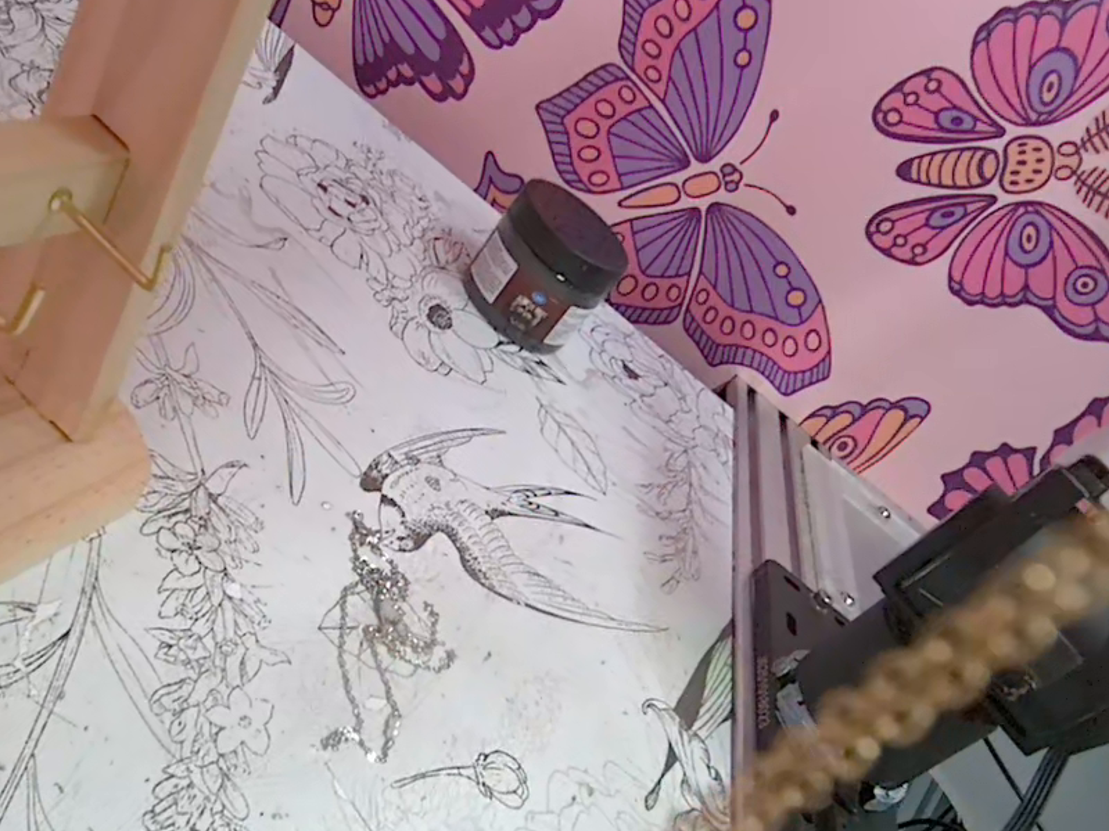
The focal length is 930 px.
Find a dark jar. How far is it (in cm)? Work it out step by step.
Pixel: (553, 262)
Opposite edges: (494, 229), (592, 308)
Size in pixels = √((592 − 494)² + (308 − 229)²) = 126 px
True size ≈ 6.5 cm
Distance = focal length × true size / size in pixels = 930 × 6.5 / 126 = 48.0 cm
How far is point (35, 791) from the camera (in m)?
0.221
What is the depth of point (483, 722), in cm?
31.9
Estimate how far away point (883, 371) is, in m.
0.647
